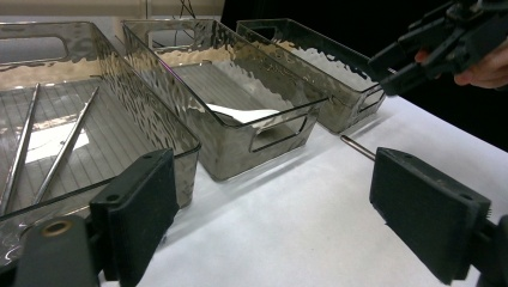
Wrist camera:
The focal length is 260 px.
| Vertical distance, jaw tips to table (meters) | 0.139 |
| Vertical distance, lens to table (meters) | 0.213 |
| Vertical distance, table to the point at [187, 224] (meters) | 0.000 |
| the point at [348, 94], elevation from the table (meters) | 0.069 |
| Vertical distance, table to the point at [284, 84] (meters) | 0.059 |
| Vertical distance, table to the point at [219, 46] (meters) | 0.046 |
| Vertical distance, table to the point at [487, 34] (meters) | 0.184 |
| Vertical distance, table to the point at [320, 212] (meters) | 0.000 |
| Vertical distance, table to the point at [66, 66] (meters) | 0.029 |
